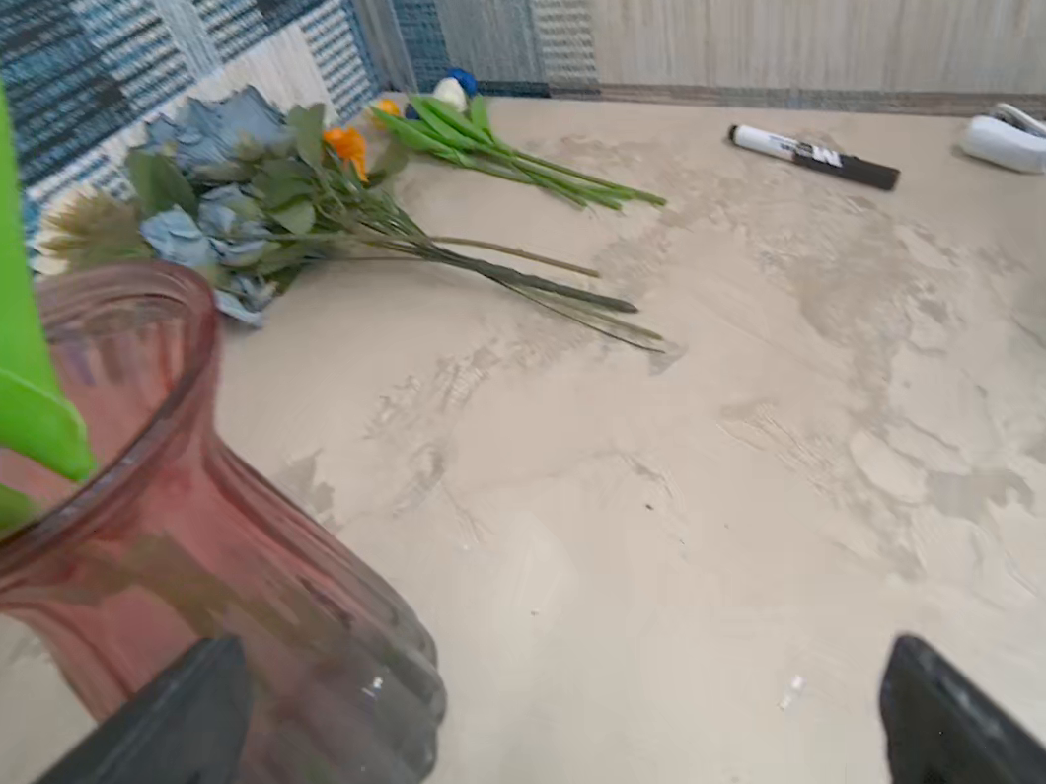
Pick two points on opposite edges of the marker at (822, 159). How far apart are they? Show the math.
True size ≈ 14.1 cm
Opposite edges: (729, 132), (896, 181)
Apparent size = √((896 − 729)² + (181 − 132)²) = 174 px
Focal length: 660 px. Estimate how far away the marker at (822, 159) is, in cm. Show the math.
Distance = focal length × true size ÷ apparent size = 660 × 14.1 ÷ 174 = 53.5 cm
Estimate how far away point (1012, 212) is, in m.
0.463
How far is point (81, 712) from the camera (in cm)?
32.0
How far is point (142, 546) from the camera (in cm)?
15.8
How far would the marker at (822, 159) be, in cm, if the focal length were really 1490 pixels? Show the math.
Distance = focal length × true size ÷ apparent size = 1490 × 14.1 ÷ 174 = 120.7 cm
